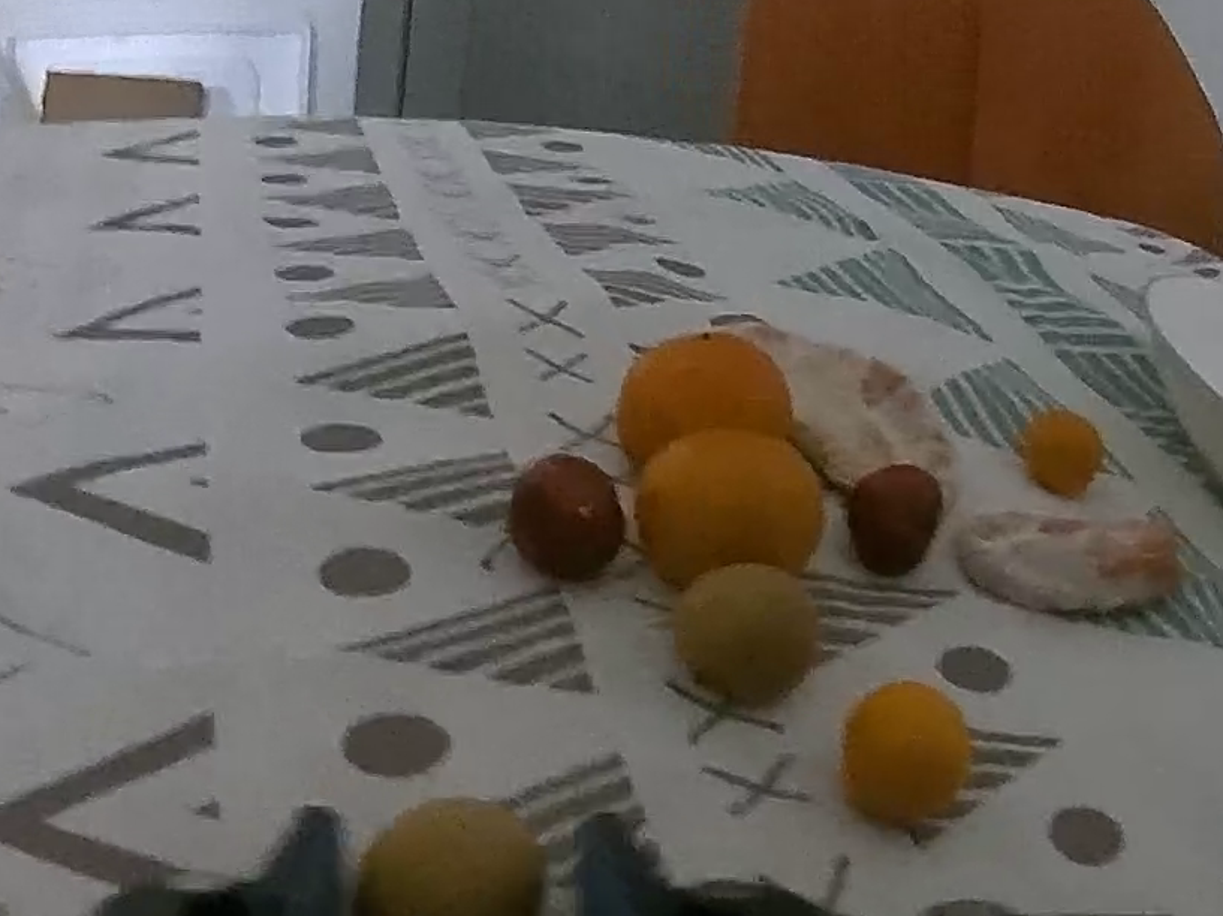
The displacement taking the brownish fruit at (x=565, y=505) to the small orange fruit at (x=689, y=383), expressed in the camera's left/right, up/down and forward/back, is 3 cm right, 3 cm up and 3 cm forward.
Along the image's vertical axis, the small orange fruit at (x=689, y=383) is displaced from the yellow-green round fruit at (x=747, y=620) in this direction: up.
